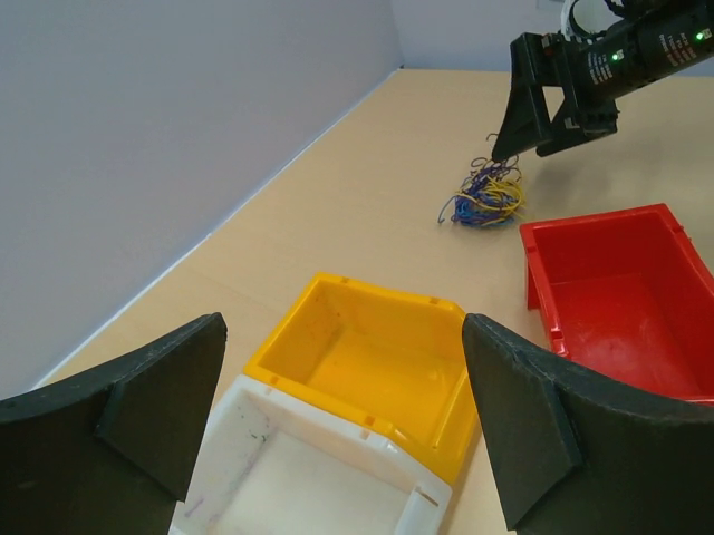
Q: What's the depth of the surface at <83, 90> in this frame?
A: About 0.480 meters.
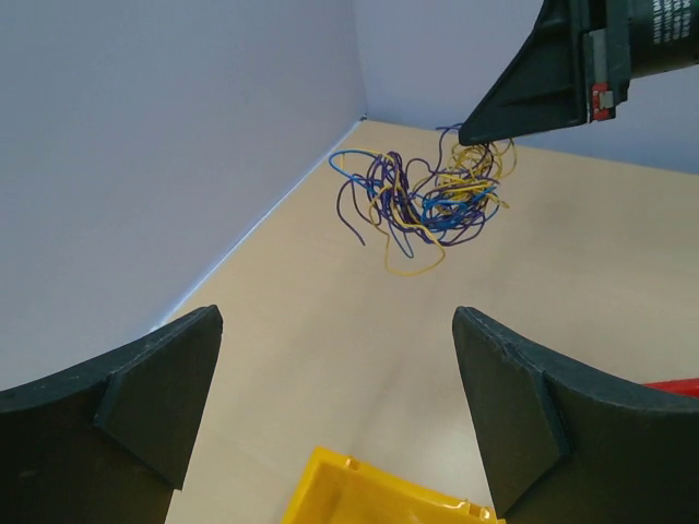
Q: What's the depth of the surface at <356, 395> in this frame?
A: About 0.436 meters.
